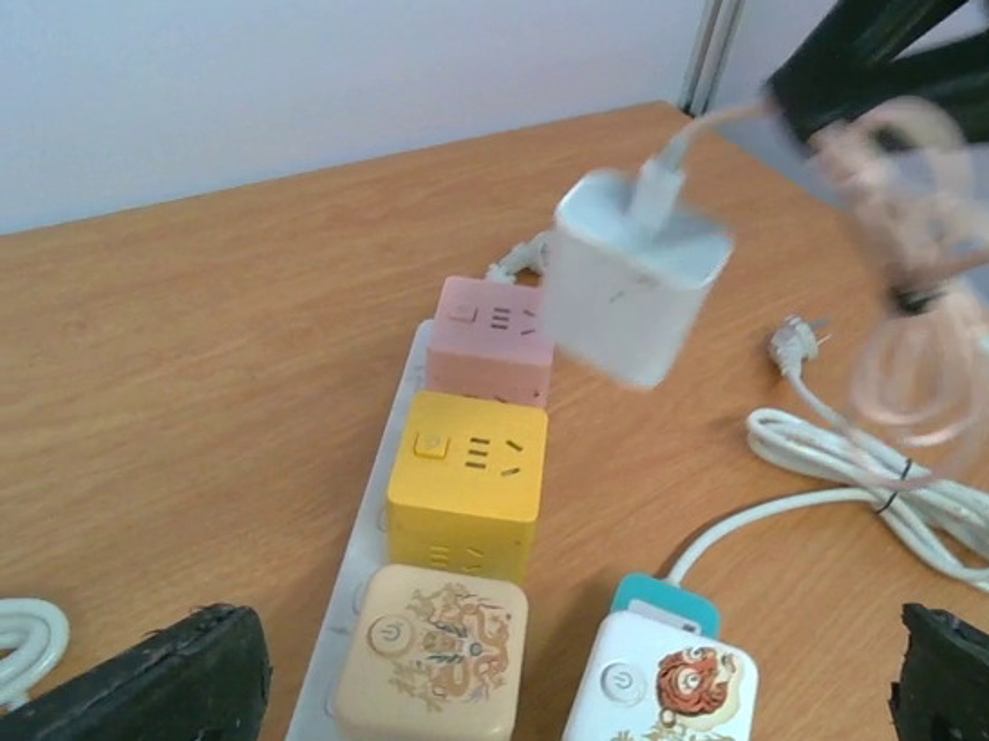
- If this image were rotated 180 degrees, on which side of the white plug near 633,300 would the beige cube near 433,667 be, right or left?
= right
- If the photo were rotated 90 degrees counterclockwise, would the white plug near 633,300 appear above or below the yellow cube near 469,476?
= above
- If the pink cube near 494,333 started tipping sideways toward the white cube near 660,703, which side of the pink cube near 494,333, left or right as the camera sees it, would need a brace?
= right
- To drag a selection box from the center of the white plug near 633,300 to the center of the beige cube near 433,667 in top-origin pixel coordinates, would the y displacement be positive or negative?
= positive
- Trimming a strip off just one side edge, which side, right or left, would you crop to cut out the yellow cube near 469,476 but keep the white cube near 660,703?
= left
